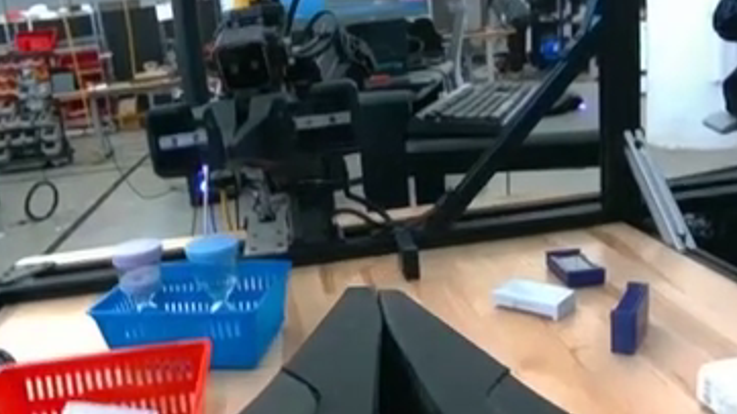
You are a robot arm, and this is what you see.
Where along the depth axis is the surface at (221,162), counting from the camera? Roughly is fine.
21 inches or so.
distance from camera to the surface at (535,151)? Roughly is fine.
Estimated at 35 inches.
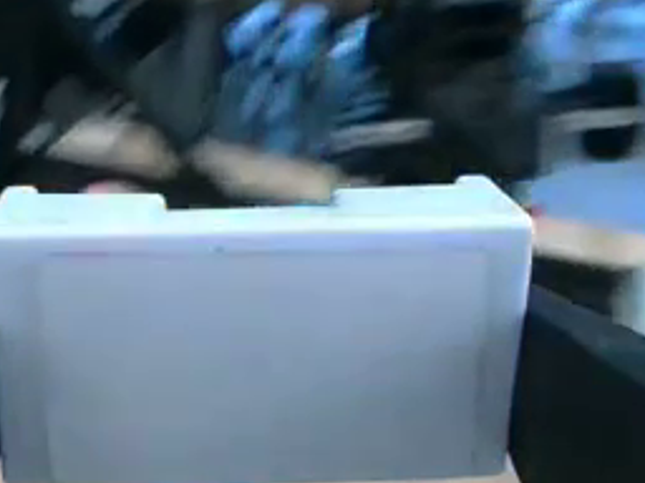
Where along the depth axis is the surface at (41,391), counting from the camera? Roughly is fine.
4 inches or so.
distance from camera to the white block seen at (250,333)? Roughly is fine.
Estimated at 4 inches.
